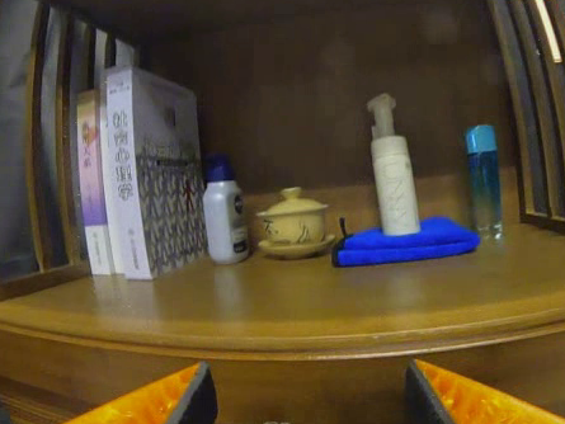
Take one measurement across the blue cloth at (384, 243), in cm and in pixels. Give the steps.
Physical span ≈ 13.7 cm
Opposite edges: (335, 250), (475, 232)
Span in the image = √((475 - 335)² + (250 - 232)²) = 141 px
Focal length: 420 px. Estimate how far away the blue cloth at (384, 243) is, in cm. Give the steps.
Depth = focal length × physical span / span in the image = 420 × 13.7 / 141 = 40.8 cm
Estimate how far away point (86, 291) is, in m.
0.345
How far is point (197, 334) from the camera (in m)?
0.230
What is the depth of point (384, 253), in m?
0.380
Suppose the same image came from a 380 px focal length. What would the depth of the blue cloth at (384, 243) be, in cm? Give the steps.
Depth = focal length × physical span / span in the image = 380 × 13.7 / 141 = 36.9 cm
